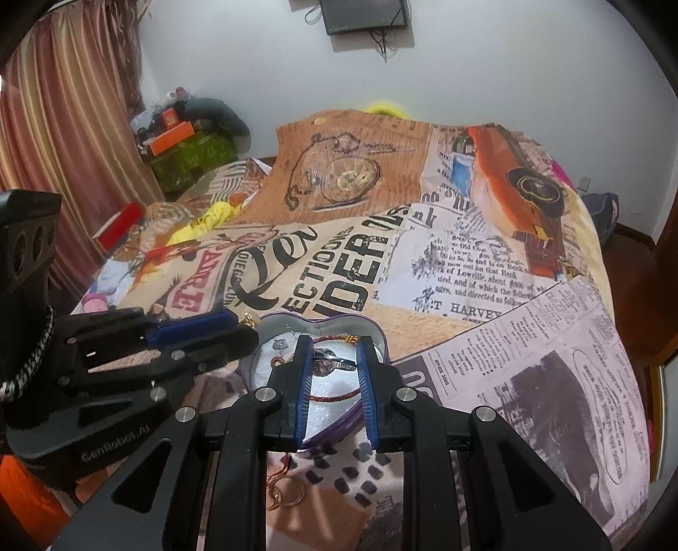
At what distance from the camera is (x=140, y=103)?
1296 millimetres

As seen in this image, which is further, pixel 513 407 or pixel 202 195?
pixel 202 195

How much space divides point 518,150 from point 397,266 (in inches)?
21.68

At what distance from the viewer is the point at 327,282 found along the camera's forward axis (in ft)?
0.839

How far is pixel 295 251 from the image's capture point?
333 mm

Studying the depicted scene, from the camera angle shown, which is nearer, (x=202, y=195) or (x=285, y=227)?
(x=285, y=227)

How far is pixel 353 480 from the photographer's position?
0.416 feet

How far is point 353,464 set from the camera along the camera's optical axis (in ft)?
0.445

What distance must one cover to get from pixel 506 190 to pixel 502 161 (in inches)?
4.47

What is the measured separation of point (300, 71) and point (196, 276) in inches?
55.57

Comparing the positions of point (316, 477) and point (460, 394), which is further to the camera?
point (460, 394)

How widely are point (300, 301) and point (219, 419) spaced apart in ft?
0.581

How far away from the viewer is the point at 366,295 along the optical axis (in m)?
0.239

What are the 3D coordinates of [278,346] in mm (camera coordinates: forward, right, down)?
(183, -37, 48)

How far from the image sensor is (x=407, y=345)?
0.196 metres

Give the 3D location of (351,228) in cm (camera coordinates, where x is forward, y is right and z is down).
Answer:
(30.7, 2.5, -6.1)

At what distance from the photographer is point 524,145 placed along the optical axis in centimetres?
46.2

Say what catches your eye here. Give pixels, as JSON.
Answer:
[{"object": "silver ring", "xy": [334, 362]}, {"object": "red cord", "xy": [286, 464]}, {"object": "heart-shaped purple tin", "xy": [380, 338]}]
